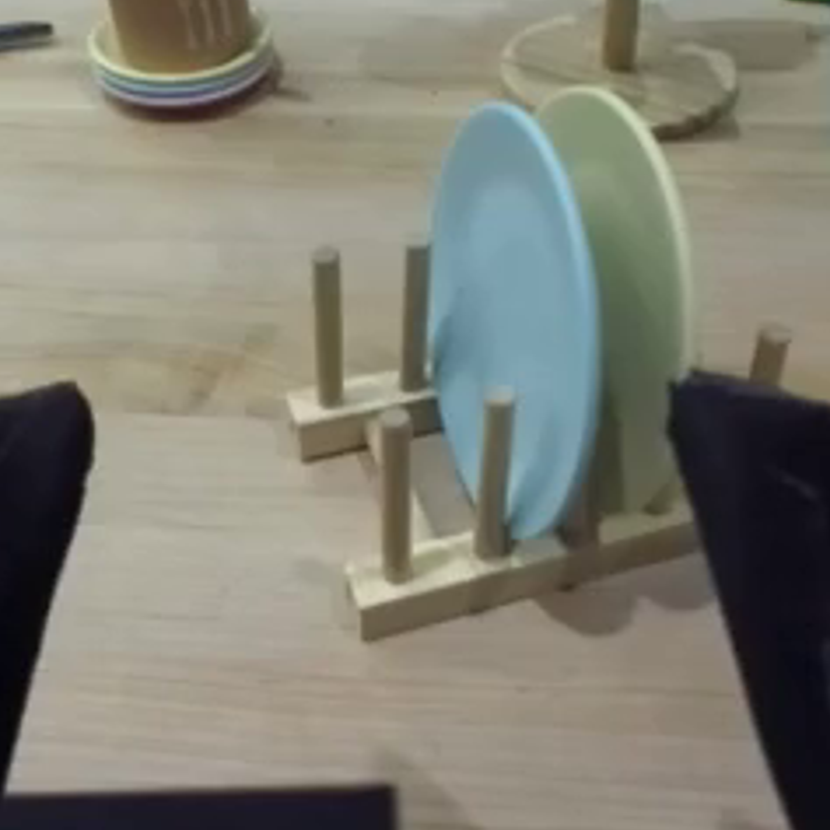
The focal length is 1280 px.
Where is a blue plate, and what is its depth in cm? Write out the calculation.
Position in the image: (509, 271)
Edges: (514, 106), (514, 534)
Size in the image = 534 - 106 = 428 px
True size ≈ 10.9 cm
Distance = focal length · true size / size in the image = 1280 · 10.9 / 428 = 32.6 cm
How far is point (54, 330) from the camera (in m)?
0.44
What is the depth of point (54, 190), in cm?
50.5
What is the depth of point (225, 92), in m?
0.54
